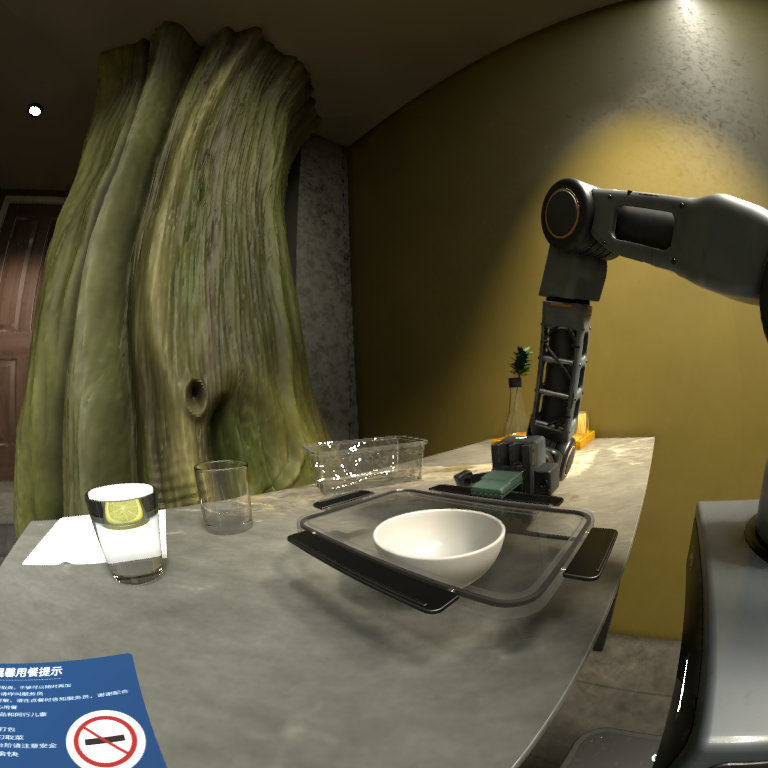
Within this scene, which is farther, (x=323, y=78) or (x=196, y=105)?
(x=323, y=78)

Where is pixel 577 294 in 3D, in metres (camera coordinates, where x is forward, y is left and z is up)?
(0.370, -0.241, 0.112)

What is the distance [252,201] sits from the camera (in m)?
1.108

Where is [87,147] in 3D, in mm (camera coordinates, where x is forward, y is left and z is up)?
(737, 1155, 921)

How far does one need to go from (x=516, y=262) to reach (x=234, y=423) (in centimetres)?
114.4

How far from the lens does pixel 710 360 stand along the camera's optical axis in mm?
674

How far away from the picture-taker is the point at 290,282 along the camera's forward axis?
1.291 m

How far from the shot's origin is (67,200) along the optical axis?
706 millimetres

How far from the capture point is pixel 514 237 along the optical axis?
3.767 feet

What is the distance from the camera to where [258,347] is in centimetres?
108.2

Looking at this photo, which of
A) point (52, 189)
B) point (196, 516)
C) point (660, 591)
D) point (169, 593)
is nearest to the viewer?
point (169, 593)

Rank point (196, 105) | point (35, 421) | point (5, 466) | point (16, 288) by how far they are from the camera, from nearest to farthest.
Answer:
point (35, 421) < point (196, 105) < point (5, 466) < point (16, 288)

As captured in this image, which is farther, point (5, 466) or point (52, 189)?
point (52, 189)

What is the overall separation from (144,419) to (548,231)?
1.044 meters

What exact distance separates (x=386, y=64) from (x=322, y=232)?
101.9 centimetres

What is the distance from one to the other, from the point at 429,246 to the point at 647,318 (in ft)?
3.172

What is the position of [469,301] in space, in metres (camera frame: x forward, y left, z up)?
(1.311, -0.341, 0.329)

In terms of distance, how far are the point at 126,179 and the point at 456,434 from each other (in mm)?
1596

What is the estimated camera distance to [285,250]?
1287 millimetres

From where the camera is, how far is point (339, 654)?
0.178m

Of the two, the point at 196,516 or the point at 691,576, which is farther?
the point at 196,516

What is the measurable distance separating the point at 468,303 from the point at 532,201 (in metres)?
0.488

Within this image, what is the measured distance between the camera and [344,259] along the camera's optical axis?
1830 millimetres
